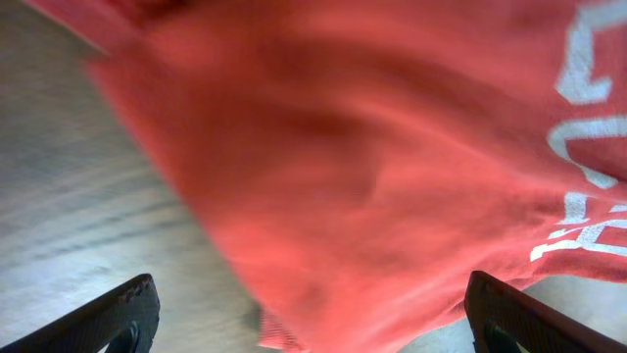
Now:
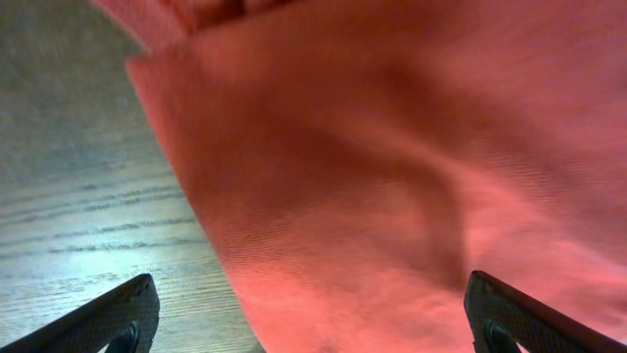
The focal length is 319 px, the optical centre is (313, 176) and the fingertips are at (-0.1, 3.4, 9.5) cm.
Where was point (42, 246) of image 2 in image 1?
[28, 255]
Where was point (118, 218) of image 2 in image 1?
[97, 214]
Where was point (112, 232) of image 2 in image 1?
[95, 229]
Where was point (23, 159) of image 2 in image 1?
out of view
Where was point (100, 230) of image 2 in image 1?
[83, 229]
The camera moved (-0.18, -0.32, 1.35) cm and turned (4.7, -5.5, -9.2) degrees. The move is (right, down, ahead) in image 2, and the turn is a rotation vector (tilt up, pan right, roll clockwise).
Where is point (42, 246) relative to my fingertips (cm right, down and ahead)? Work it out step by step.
In image 1: (28, 255)
Lens distortion: small
With the camera's turn undone = (28, 255) rotated by (-4.7, 5.5, 9.2) degrees = (64, 234)
Disparity in x = 64 - 42 = 22 px
Pixels from centre = 64 - 313 = -249 px
Depth = (focal length * move right - pixels from centre * move ahead) / disparity = (319 * (-0.18) - (-249) * 1.35) / 22 = (-57.42 - (-336.15)) / 22 = 278.73 / 22 = 12.7 cm
Right of the camera = (x - centre x) * depth / focal length = (42 - 313) * 12.7 / 319 = -10.8 cm
Down from the camera = (y - centre y) * depth / focal length = (246 - 176) * 12.7 / 319 = 2.8 cm
Offset = (right, down, depth) - fingertips = (-10.8, 2.8, 12.7) - (-0.1, 3.4, 9.5) = (-10.7, -0.6, 3.2) cm
Would the fingertips close on that exact spot? no
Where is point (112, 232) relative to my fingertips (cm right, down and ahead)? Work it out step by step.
In image 1: (95, 229)
Lens distortion: small
With the camera's turn undone = (95, 229) rotated by (-4.7, 5.5, 9.2) degrees = (128, 220)
Disparity in x = 128 - 112 = 16 px
Pixels from centre = 128 - 313 = -185 px
Depth = (focal length * move right - pixels from centre * move ahead) / disparity = (319 * (-0.18) - (-185) * 1.35) / 16 = (-57.42 - (-249.75)) / 16 = 192.33 / 16 = 12.0 cm
Right of the camera = (x - centre x) * depth / focal length = (112 - 313) * 12.0 / 319 = -7.6 cm
Down from the camera = (y - centre y) * depth / focal length = (232 - 176) * 12.0 / 319 = 2.1 cm
Offset = (right, down, depth) - fingertips = (-7.6, 2.1, 12.0) - (-0.1, 3.4, 9.5) = (-7.5, -1.3, 2.5) cm
Would the fingertips close on that exact spot? no
